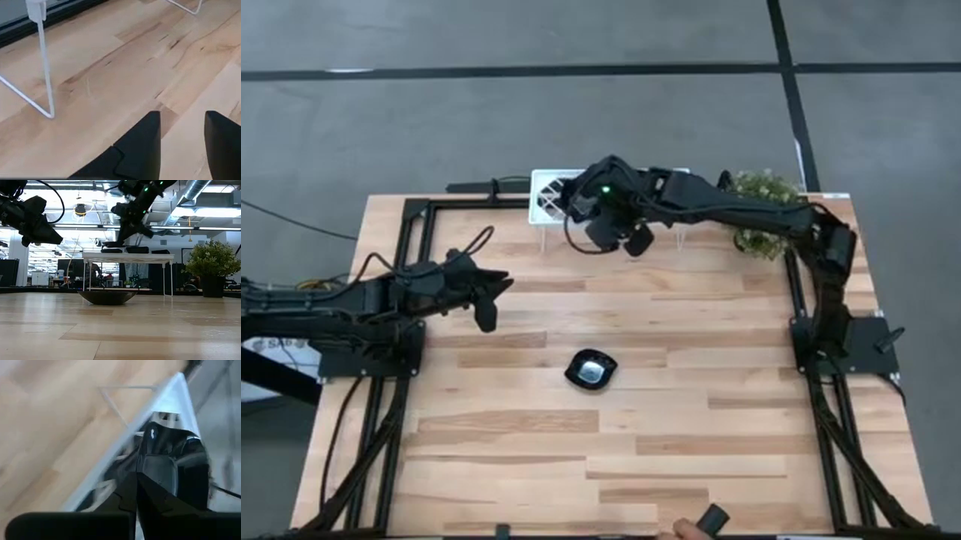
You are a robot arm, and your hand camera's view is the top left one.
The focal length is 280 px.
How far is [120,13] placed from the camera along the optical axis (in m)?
0.455

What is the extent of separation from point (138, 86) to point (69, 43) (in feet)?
0.390

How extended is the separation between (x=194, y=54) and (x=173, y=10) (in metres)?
0.121

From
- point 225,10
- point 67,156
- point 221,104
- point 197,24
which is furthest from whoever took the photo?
point 225,10

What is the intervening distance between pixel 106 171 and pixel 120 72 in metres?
0.299

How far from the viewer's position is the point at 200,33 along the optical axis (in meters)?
0.442

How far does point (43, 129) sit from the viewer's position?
293mm

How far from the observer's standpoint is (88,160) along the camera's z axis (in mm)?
273

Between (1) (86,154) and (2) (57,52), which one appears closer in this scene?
(1) (86,154)

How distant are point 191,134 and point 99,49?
0.171m

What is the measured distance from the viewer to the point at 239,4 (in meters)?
0.535

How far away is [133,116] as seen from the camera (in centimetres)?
31.3

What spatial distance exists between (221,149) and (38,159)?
0.722ft

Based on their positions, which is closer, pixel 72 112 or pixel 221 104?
pixel 72 112

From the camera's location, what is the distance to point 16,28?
1.241 feet

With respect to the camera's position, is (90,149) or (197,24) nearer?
(90,149)

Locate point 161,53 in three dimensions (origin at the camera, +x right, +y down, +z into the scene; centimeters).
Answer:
(6.0, -5.4, 39.5)

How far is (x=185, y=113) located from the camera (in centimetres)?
32.4

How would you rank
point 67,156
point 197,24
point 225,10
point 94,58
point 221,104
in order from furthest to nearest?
point 225,10 → point 197,24 → point 94,58 → point 221,104 → point 67,156

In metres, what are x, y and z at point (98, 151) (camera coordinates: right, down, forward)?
(-0.021, 0.061, 0.281)

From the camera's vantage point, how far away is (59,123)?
0.981 feet

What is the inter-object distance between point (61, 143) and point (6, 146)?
49 millimetres

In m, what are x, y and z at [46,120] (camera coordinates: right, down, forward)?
(-0.075, 0.031, 0.301)
